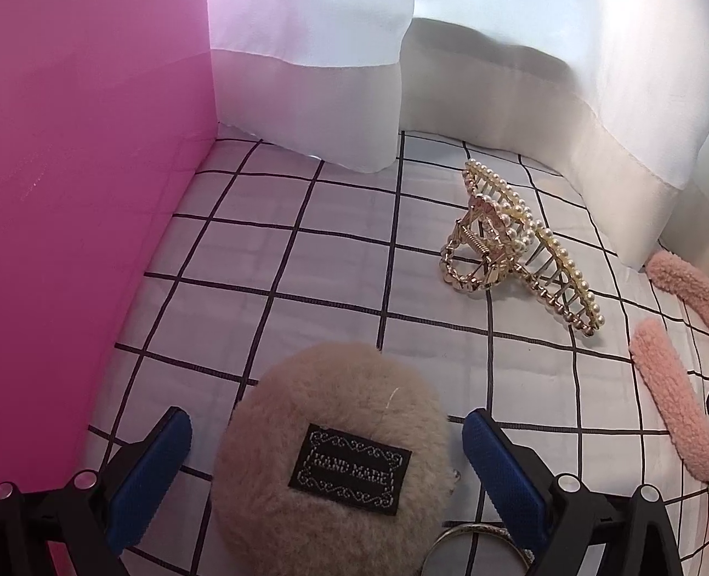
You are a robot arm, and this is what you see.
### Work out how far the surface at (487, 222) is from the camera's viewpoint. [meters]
around 0.127 metres

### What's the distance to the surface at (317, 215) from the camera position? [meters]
around 0.169 metres

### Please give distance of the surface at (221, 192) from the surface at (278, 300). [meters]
around 0.083 metres

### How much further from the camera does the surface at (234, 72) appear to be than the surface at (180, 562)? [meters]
around 0.093 metres

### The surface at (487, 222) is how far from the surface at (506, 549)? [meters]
around 0.127 metres

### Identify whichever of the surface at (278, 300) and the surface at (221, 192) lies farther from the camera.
the surface at (221, 192)

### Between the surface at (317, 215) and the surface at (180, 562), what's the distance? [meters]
around 0.167 metres

